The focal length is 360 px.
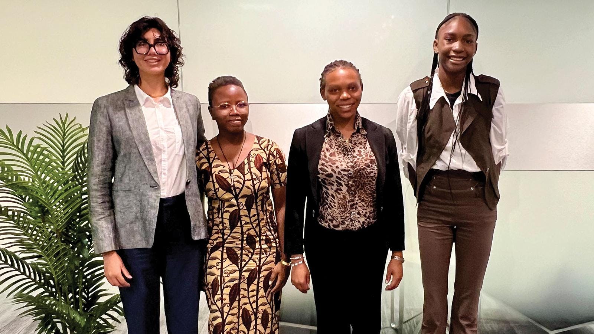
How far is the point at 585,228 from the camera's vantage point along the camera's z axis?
2.64 metres

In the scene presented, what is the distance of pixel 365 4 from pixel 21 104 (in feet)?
7.85

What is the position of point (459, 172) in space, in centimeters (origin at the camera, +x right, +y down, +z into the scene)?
(73, 3, 162)

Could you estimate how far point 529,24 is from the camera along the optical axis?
94.3 inches

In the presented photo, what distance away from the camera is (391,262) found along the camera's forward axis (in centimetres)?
164

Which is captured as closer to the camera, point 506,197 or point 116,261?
point 116,261

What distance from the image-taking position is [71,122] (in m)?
1.83

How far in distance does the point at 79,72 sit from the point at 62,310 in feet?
4.96

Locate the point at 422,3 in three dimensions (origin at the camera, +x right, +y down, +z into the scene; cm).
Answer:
(83, -107, 237)

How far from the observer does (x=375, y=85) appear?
243 cm

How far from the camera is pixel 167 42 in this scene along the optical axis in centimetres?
150

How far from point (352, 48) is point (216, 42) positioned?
2.94 ft

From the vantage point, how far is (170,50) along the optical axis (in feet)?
5.18

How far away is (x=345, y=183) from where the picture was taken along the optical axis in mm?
1493

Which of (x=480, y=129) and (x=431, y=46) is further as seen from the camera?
(x=431, y=46)

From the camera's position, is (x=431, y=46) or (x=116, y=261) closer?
(x=116, y=261)

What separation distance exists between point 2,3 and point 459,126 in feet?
9.58

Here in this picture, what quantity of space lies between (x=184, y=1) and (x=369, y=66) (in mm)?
1285

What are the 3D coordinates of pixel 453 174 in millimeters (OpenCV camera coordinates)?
(705, 33, 1624)

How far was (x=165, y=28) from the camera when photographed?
4.99 feet

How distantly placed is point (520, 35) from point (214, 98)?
2.10 metres
